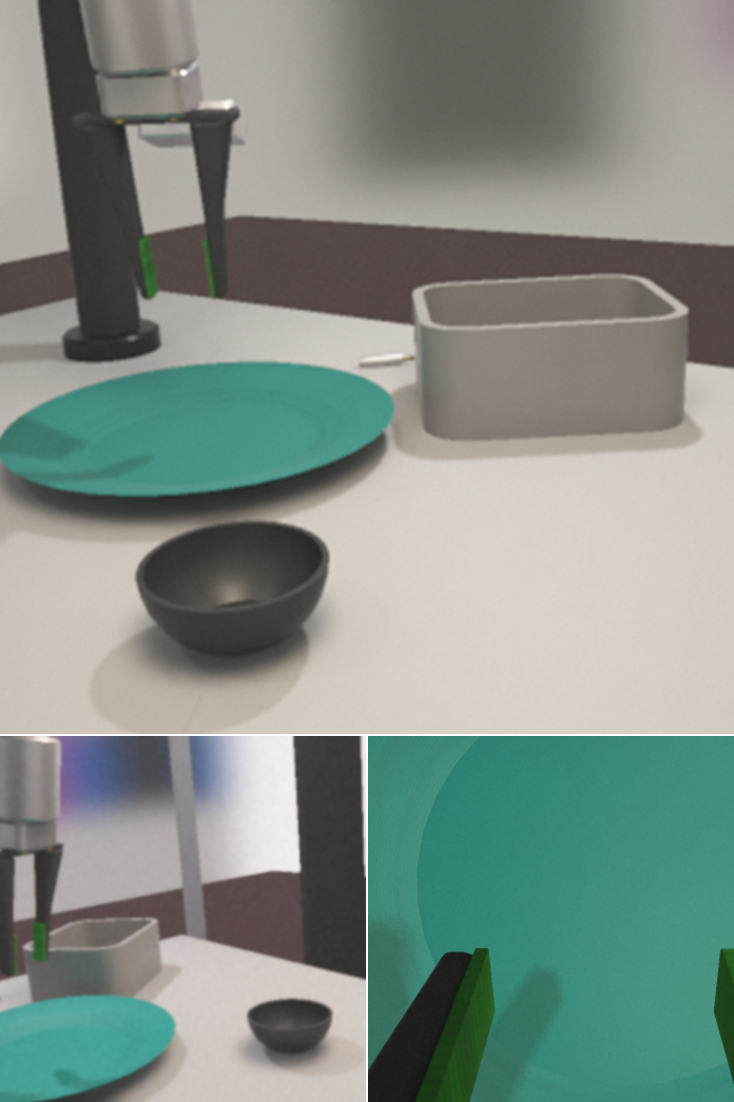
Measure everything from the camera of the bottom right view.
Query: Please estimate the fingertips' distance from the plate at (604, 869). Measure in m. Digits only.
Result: 0.098
